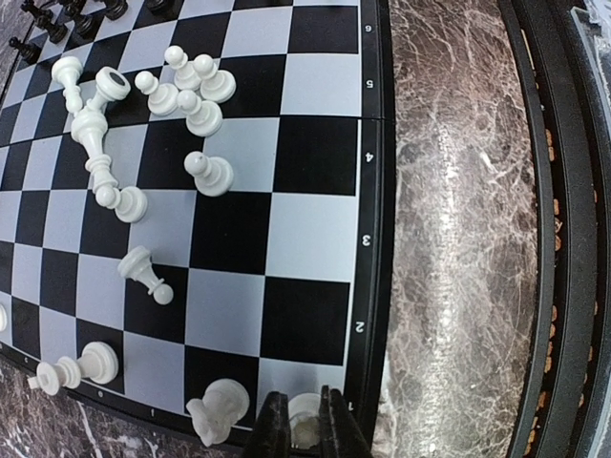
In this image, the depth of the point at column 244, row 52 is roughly 5 in.
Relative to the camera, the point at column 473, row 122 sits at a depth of 5 in.
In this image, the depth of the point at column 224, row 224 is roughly 5 in.
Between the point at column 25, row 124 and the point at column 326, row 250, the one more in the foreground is the point at column 326, row 250.
